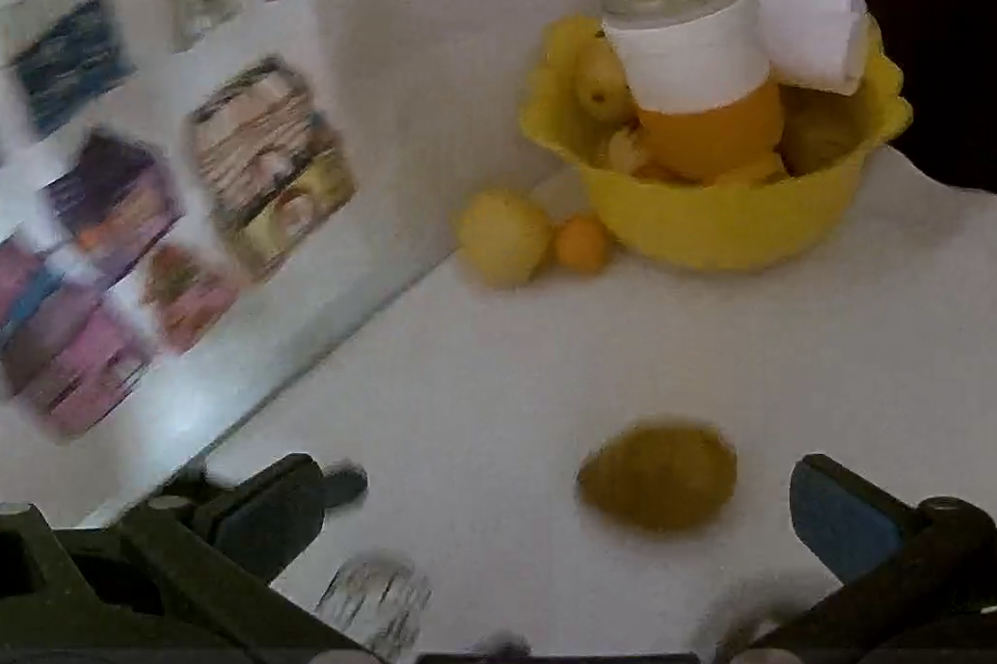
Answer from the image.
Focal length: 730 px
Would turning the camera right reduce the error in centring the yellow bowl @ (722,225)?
Yes
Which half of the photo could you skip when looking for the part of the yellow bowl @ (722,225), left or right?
Left
